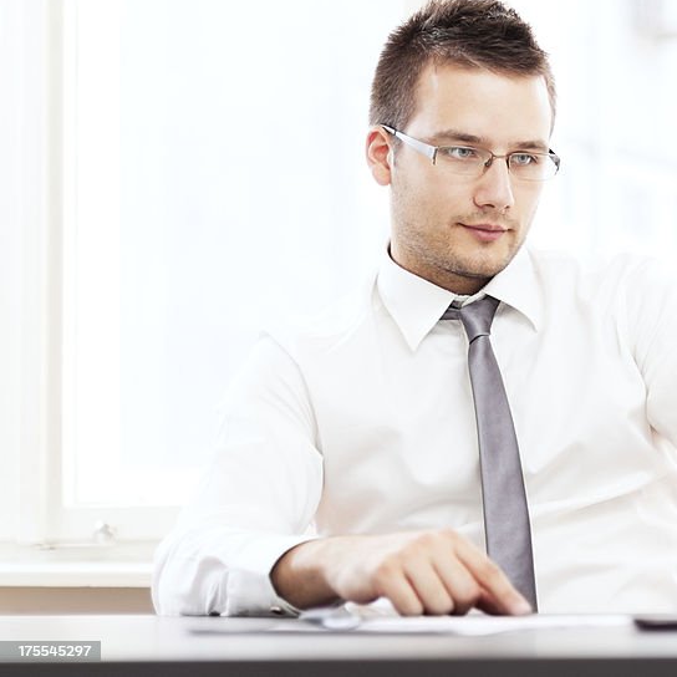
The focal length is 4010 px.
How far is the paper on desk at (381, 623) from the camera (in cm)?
302.0
